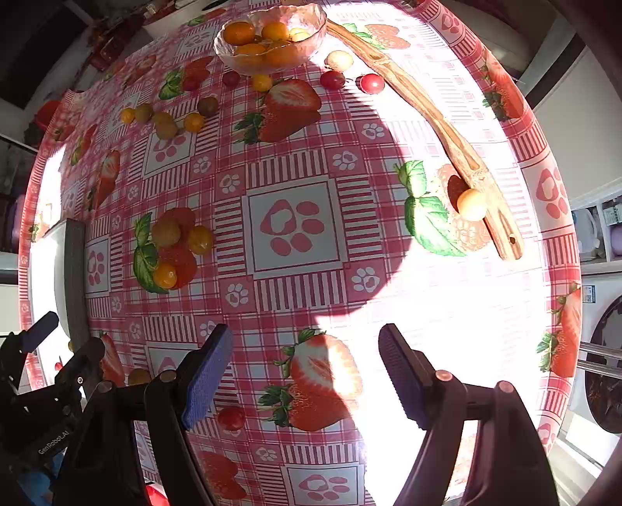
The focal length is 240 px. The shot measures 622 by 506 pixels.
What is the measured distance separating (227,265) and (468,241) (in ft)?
0.633

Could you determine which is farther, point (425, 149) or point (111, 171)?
point (111, 171)

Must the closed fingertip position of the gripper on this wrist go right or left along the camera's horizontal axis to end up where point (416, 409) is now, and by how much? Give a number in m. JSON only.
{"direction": "right", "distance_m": 0.037}

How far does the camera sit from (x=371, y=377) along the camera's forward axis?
0.160 metres

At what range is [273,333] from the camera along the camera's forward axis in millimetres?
174

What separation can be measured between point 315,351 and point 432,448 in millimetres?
130

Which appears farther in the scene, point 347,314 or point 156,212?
point 156,212

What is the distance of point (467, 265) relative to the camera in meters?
0.155

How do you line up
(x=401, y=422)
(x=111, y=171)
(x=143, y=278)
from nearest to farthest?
(x=401, y=422)
(x=143, y=278)
(x=111, y=171)

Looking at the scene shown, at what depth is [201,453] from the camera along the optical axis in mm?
174

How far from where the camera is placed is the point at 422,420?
2.31 inches

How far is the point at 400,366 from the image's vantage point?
0.083m

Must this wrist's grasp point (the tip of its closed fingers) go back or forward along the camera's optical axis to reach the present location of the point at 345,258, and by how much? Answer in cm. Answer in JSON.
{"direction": "forward", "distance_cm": 4.0}

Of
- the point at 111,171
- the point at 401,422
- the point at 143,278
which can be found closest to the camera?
the point at 401,422

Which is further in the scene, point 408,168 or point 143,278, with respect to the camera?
point 143,278

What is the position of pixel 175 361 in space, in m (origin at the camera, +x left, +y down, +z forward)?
(0.118, 0.087, 0.184)

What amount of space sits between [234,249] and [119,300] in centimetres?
15.4

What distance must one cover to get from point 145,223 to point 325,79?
0.223 metres

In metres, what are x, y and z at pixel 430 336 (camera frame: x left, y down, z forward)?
(-0.094, 0.053, 0.156)

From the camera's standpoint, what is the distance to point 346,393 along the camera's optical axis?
161mm

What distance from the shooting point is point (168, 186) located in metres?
0.200

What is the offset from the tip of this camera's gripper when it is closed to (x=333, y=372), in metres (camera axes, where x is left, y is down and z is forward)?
(-0.020, 0.043, 0.035)

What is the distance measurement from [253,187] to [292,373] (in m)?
0.150

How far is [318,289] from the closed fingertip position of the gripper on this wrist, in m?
0.046

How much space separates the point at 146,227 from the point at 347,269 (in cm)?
19.6

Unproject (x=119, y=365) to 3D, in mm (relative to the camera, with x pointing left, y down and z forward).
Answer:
(214, 115, 196)

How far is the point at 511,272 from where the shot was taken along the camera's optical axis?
0.146m
